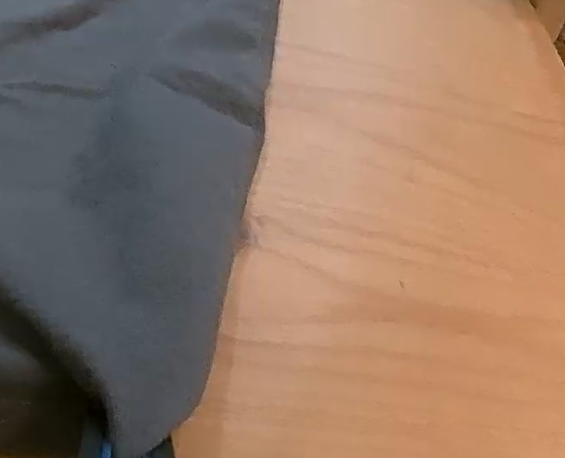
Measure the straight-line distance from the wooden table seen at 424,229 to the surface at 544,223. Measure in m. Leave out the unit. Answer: 0.06
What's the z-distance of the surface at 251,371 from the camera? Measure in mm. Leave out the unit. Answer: 145
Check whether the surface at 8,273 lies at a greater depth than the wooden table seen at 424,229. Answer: Nope
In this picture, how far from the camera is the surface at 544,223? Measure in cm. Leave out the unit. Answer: 20
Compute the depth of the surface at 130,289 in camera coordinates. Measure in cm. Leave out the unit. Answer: 13
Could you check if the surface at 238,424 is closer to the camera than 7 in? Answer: Yep
